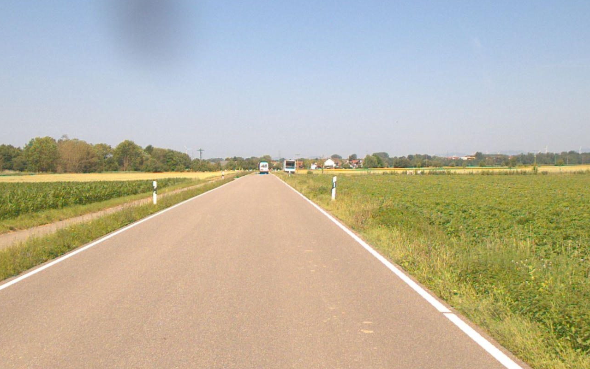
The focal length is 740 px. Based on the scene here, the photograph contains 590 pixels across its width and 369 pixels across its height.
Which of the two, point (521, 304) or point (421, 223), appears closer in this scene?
point (521, 304)

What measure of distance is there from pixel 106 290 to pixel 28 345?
2.84 metres

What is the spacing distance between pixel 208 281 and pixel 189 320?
7.62 ft

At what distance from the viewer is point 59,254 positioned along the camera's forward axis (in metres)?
13.7

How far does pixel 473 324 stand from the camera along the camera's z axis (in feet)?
24.3

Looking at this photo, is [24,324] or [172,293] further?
[172,293]

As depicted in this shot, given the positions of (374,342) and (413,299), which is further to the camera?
(413,299)

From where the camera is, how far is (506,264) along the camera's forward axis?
10150 mm

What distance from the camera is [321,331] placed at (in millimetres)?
6991

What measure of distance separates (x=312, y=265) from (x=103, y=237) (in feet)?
23.2

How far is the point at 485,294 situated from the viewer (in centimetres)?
829

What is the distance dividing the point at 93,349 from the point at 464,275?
4.86 m

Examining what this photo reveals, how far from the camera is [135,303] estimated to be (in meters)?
8.43

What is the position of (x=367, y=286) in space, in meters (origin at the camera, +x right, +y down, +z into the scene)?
(0.92, 1.23, 9.50)

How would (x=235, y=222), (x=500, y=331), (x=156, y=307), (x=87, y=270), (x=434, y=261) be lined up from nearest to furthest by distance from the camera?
(x=500, y=331) < (x=156, y=307) < (x=434, y=261) < (x=87, y=270) < (x=235, y=222)

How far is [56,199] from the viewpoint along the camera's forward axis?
3195 cm

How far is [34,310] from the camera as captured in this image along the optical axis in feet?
27.2

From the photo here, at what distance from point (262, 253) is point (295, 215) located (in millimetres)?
9512

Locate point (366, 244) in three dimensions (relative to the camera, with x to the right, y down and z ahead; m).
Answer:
(1.37, 1.09, 14.31)

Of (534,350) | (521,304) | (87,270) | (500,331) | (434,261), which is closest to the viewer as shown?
(534,350)

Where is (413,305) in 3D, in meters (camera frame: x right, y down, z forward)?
(1.30, 1.27, 8.25)

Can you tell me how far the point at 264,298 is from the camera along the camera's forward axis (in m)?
8.53

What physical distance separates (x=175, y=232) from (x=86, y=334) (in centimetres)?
1046
